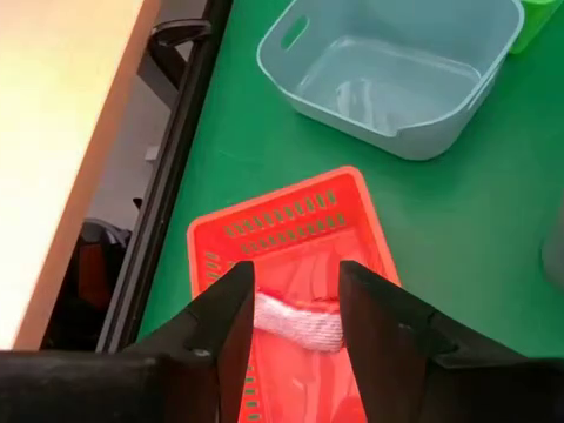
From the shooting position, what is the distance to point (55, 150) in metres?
0.383

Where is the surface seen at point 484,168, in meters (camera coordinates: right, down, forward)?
(0.130, -0.028, 0.257)

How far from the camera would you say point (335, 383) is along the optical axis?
23.1cm

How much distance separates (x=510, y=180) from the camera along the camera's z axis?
0.818 ft

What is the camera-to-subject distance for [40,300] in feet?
1.044

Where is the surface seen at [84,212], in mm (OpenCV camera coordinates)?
(-196, 1, 360)

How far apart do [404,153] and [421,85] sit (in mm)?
67

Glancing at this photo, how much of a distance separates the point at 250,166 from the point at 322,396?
18.1cm

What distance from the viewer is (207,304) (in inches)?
2.98

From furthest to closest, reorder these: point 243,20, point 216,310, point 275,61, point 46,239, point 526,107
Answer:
1. point 243,20
2. point 46,239
3. point 275,61
4. point 526,107
5. point 216,310

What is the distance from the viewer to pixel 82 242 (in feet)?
2.804

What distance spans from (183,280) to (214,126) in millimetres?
146

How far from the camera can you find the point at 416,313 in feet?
0.245

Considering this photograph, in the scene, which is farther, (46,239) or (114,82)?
(114,82)

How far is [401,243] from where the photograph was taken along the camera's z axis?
0.255 m

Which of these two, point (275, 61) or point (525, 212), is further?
point (275, 61)

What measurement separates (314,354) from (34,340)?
0.246 meters

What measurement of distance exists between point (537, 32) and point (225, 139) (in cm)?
24.0

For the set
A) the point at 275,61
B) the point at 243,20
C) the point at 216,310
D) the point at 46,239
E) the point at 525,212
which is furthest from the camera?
the point at 243,20

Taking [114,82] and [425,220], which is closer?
[425,220]

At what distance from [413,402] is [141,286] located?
0.271 m

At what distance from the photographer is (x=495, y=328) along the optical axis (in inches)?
8.64

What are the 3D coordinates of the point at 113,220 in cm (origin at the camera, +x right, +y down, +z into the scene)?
(-43.2, 2.3, 93.8)
